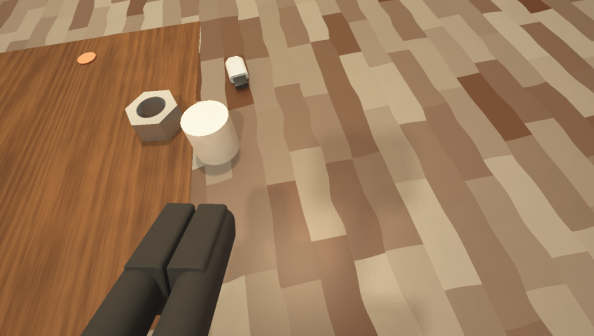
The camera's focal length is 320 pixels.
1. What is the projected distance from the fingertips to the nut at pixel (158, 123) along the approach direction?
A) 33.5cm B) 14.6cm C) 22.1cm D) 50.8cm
B) 14.6cm
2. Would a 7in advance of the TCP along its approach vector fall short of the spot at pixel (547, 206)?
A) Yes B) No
B) No
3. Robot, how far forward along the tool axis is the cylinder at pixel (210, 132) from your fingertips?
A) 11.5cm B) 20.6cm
A) 11.5cm
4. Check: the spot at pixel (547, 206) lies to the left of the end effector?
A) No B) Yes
A) No
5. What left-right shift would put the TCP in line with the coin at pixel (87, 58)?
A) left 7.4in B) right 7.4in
A) left 7.4in
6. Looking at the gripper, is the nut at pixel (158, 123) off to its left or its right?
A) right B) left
B) left
